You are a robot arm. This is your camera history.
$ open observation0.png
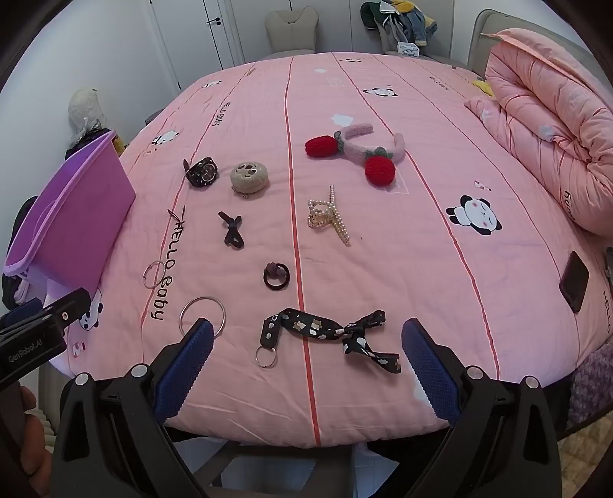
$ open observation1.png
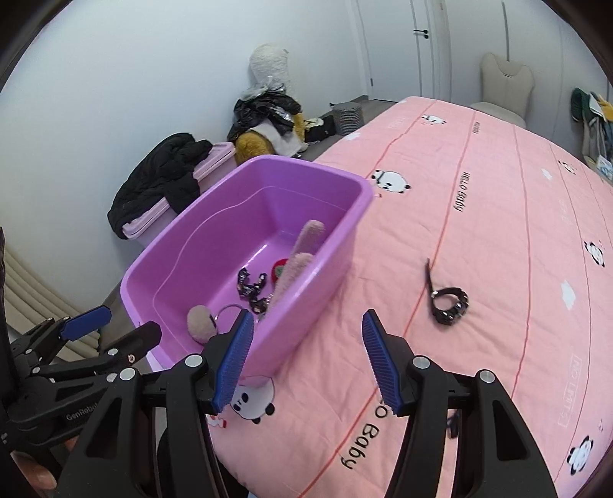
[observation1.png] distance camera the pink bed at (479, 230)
About 45.0 centimetres
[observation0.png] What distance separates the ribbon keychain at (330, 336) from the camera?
About 25.8 centimetres
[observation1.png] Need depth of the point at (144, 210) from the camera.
About 85.3 centimetres
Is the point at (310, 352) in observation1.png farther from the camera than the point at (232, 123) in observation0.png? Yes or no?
No
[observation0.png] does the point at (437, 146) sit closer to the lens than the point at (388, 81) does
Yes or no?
Yes
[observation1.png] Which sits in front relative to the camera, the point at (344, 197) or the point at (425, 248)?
The point at (344, 197)
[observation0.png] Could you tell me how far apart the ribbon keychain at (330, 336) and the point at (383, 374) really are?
About 7.7 centimetres
